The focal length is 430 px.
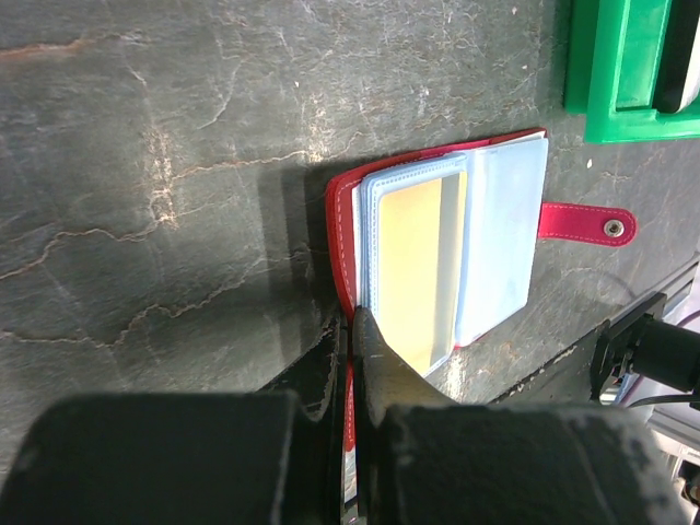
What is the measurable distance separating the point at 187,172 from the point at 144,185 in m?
0.011

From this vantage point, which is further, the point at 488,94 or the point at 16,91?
the point at 488,94

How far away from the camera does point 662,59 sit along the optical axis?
0.203 m

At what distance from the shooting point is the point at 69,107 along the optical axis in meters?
0.091

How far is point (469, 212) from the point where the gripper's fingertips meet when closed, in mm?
70

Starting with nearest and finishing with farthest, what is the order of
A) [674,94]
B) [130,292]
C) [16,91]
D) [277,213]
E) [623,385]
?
[16,91] < [130,292] < [277,213] < [674,94] < [623,385]

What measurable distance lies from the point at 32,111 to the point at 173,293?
0.052 m

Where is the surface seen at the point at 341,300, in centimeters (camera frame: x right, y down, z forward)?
(-0.5, 1.2, 14.4)

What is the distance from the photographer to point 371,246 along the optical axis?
0.140 m

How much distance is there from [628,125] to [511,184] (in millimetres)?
70

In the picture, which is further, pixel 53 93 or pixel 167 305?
pixel 167 305

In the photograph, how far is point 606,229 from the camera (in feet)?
0.695

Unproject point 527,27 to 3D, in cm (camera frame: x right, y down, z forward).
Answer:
(7.8, -10.7, 19.2)

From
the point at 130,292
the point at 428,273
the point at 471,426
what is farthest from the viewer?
the point at 428,273

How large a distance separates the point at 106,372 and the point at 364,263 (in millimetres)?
80

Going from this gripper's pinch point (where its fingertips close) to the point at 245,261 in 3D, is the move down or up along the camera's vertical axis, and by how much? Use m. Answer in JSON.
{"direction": "up", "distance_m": 0.020}

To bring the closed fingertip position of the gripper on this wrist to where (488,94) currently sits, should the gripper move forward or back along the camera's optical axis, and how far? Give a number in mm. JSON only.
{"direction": "forward", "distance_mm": 37}

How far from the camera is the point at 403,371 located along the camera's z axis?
0.091 meters

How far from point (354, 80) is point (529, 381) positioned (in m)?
0.264

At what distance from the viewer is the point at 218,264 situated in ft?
0.406

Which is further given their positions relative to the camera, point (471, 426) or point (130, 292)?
point (130, 292)

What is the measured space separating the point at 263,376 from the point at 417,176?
0.285 feet

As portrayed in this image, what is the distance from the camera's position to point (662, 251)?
489 millimetres

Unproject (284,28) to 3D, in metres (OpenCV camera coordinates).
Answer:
(-0.020, -0.065, 0.117)

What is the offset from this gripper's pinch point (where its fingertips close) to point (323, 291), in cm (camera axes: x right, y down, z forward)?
(-1.0, -1.0, 0.5)

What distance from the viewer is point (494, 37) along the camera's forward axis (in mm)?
179

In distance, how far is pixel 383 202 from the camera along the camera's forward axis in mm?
139
